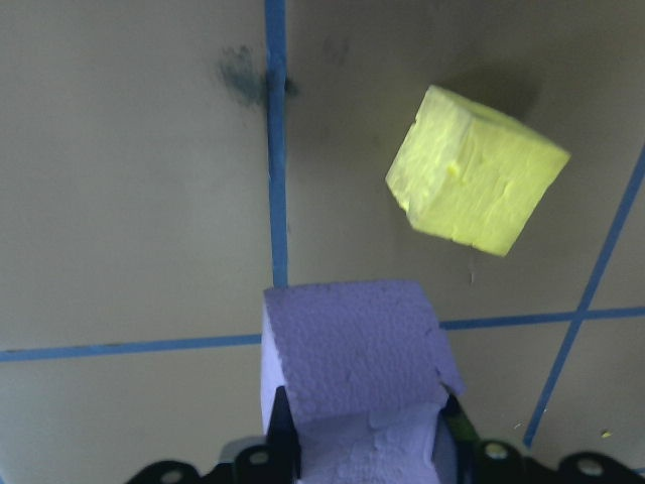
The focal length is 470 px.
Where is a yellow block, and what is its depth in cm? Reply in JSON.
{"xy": [471, 171], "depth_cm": 22.5}
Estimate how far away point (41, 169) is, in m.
0.26
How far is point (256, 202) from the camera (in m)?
0.28
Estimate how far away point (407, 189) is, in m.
0.25
